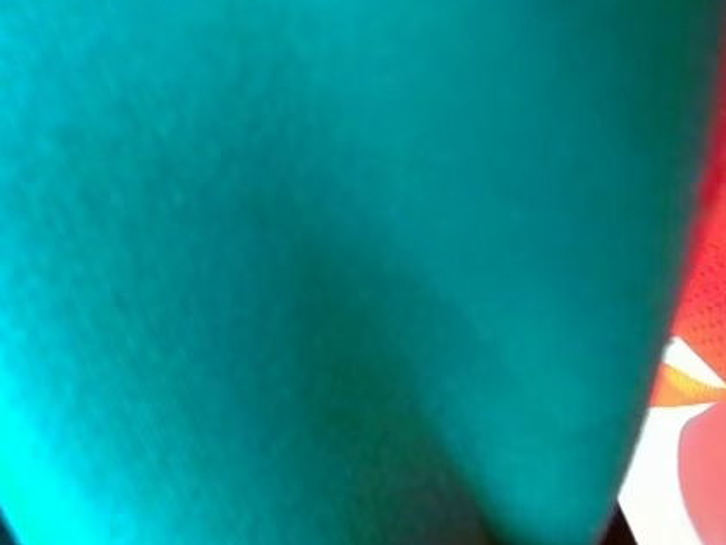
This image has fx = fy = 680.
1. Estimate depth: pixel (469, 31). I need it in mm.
About 51 mm.
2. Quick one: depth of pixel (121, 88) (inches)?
It's roughly 1.8 in from the lens.
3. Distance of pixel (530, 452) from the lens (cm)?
The camera is 6.1 cm from pixel (530, 452).
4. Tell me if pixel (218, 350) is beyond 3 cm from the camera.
yes
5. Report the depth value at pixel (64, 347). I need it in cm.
That's 5.1 cm.
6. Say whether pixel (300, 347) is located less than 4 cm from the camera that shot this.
no
